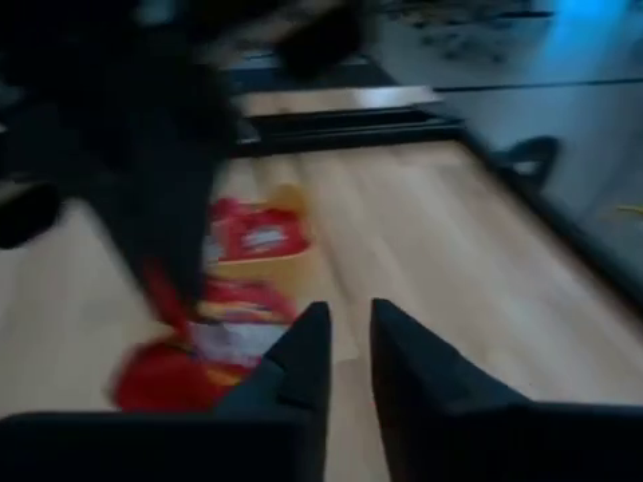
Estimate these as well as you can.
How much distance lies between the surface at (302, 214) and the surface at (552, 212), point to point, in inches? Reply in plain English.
The Euclidean distance from the surface at (302, 214) to the surface at (552, 212) measures 10.9 inches.
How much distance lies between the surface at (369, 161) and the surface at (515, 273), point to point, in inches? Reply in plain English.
The Euclidean distance from the surface at (369, 161) to the surface at (515, 273) measures 8.9 inches.
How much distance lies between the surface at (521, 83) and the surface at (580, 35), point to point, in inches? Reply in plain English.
The Euclidean distance from the surface at (521, 83) to the surface at (580, 35) measures 61.8 inches.
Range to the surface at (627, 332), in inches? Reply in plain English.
The camera is separated from the surface at (627, 332) by 15.0 inches.
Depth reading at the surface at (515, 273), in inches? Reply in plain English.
The camera is separated from the surface at (515, 273) by 16.7 inches.
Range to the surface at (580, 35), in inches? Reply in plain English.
Looking through the camera, the surface at (580, 35) is about 159.5 inches away.
